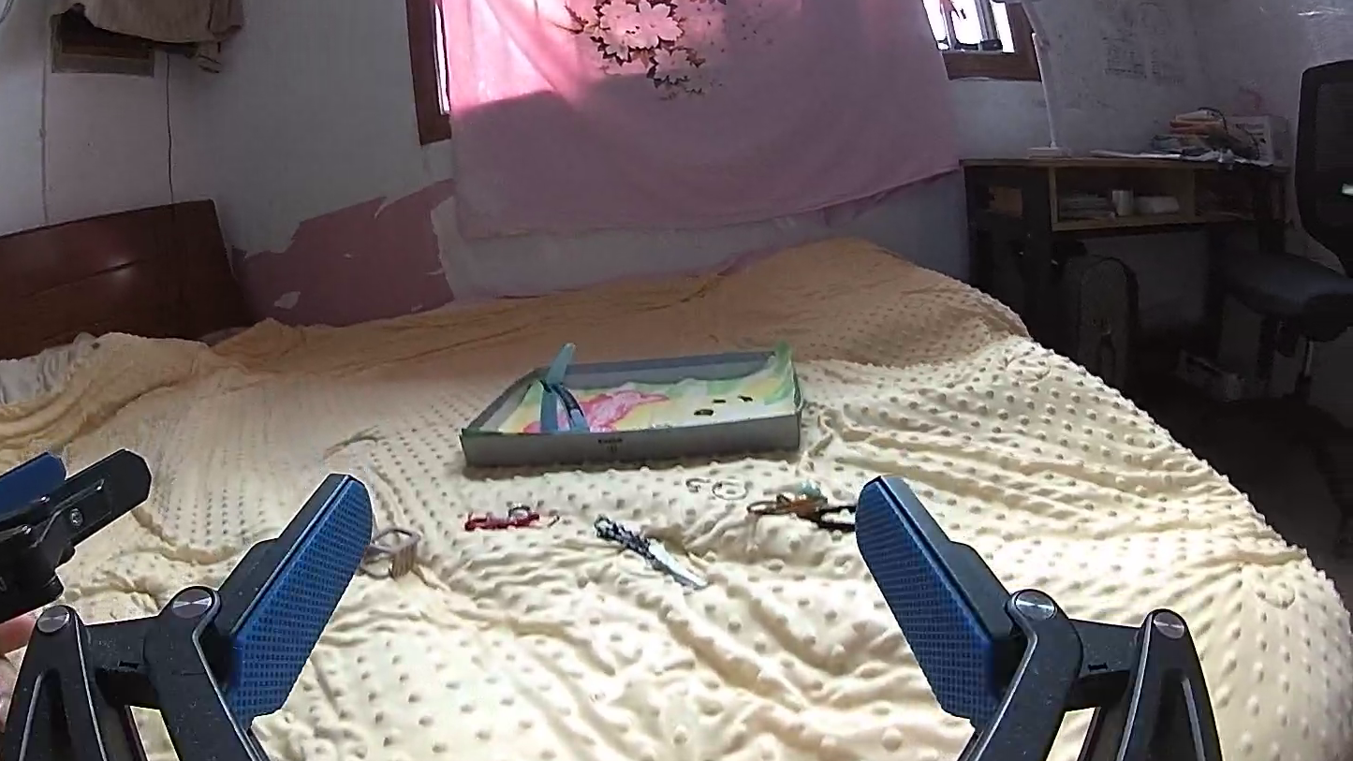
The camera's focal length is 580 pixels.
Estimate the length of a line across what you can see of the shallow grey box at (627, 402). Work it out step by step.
Physical size ≈ 37.1 cm
Edges: (485, 408), (802, 396)
Size in pixels = sqrt((802 - 485)^2 + (408 - 396)^2) = 317 px
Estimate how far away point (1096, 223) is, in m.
0.890
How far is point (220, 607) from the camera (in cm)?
6.3
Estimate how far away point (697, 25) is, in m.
1.327
